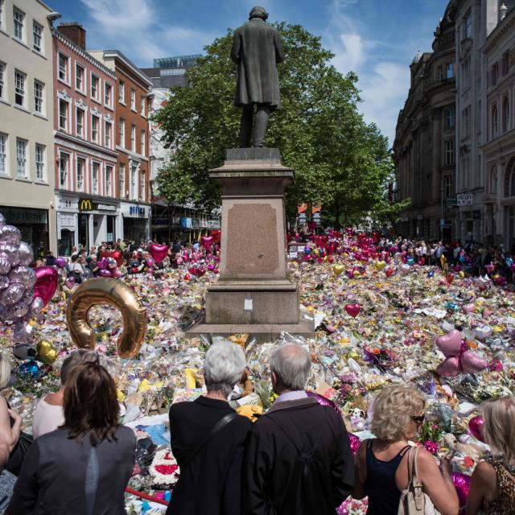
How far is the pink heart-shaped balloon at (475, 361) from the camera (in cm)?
568.4
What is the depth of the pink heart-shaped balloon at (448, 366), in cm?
584.4
